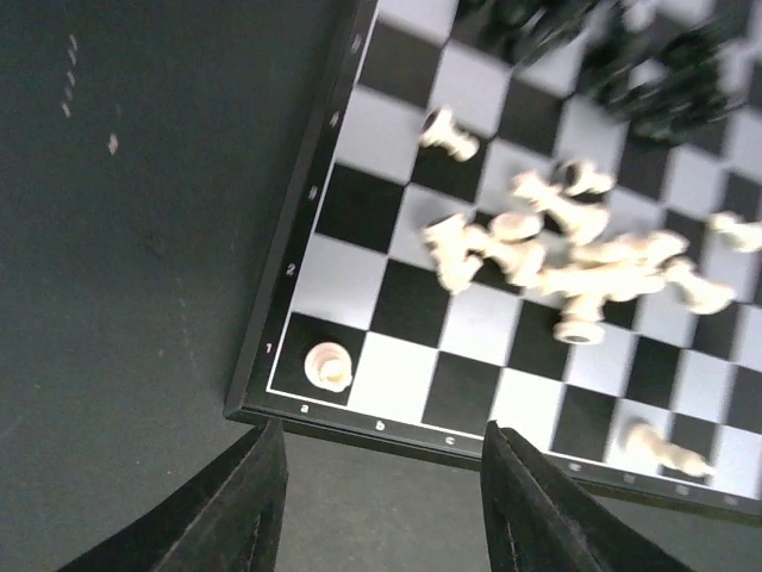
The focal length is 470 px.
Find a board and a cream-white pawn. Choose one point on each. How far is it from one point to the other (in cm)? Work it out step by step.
Board: at (445, 364), depth ≈ 19.8 cm
Cream-white pawn: at (707, 297), depth ≈ 21.5 cm
Offset across the image ≈ 12.7 cm
Depth offset = 21.5 - 19.8 = 1.7 cm
Distance = sqrt(offset across the image^2 + depth offset^2) = sqrt(12.7^2 + 1.7^2) = 12.8 cm
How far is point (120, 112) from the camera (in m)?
0.183
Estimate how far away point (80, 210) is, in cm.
17.9
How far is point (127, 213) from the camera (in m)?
0.183
